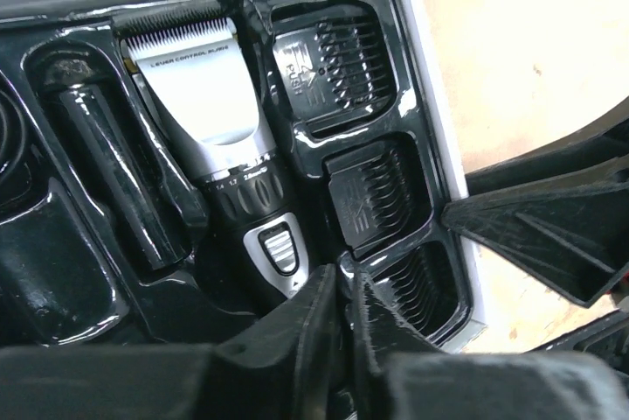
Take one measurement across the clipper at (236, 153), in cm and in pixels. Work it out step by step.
Actual size ≈ 3.6 cm
Endpoints: (188, 177), (272, 137)
Size in the image = √((272 − 188)² + (177 − 137)²) = 93 px
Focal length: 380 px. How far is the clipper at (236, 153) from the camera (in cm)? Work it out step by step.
Distance = focal length × actual size ÷ size in the image = 380 × 3.6 ÷ 93 = 14.7 cm
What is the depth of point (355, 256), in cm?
17.8
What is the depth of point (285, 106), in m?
0.155
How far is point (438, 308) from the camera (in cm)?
21.7
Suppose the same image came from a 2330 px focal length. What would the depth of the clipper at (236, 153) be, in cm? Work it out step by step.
Distance = focal length × actual size ÷ size in the image = 2330 × 3.6 ÷ 93 = 90.2 cm
